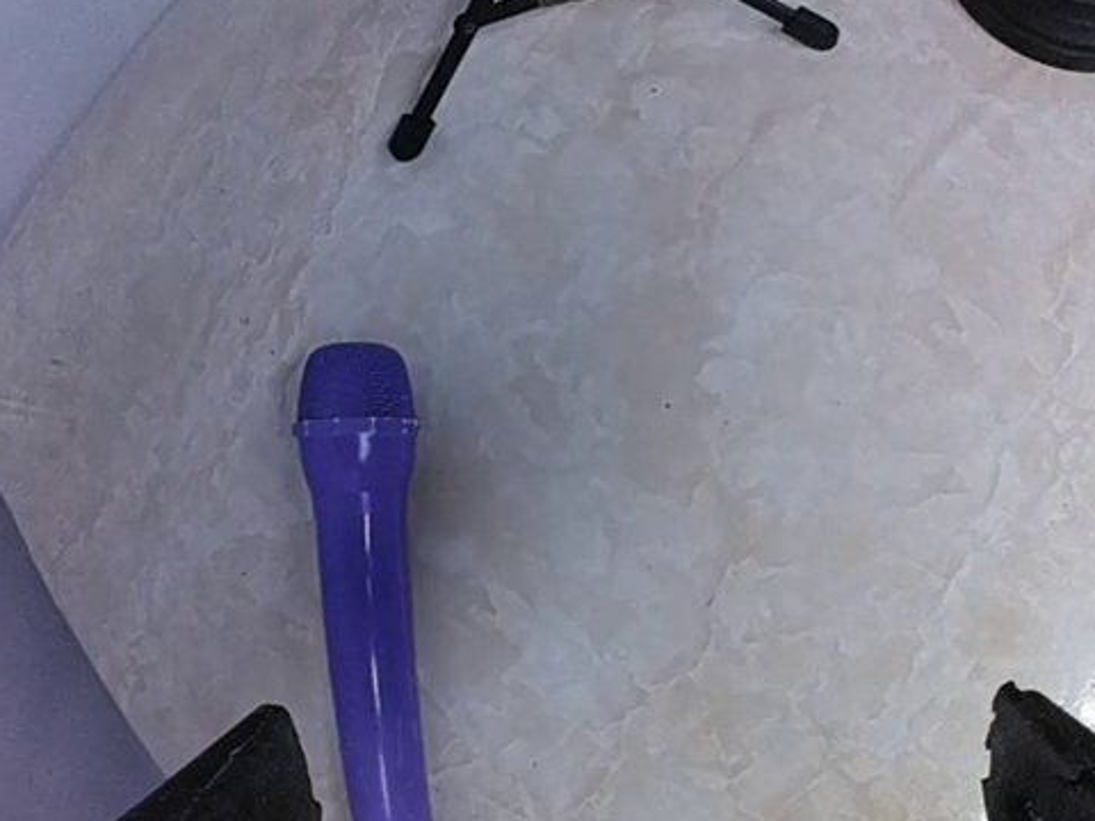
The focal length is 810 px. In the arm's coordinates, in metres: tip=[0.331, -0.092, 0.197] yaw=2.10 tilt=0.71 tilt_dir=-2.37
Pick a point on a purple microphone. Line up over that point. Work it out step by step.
Purple microphone: at (354, 432)
Going straight down, the gripper lands at: (757, 611)
Offset right in the image: about -0.133 m
Offset up in the image: about 0.065 m
Image right, in the arm's axes = (cos(yaw), sin(yaw)) = (cos(2.10), sin(2.10)) = (-0.505, 0.863)
Image up, in the arm's axes = (-sin(yaw), cos(yaw)) = (-0.863, -0.505)
Move = offset right * image right + offset up * image up = -0.133 * (-0.505, 0.863) + 0.065 * (-0.863, -0.505) = (0.011, -0.148) m
Target = tip + move = (0.331, -0.092) + (0.011, -0.148) = (0.342, -0.240) m
Length of the move = sqrt(0.011^2 + (-0.148)^2) = 0.148 m
Lined up before the move (within 0.02 m)? 0.148 >= 0.02, so no
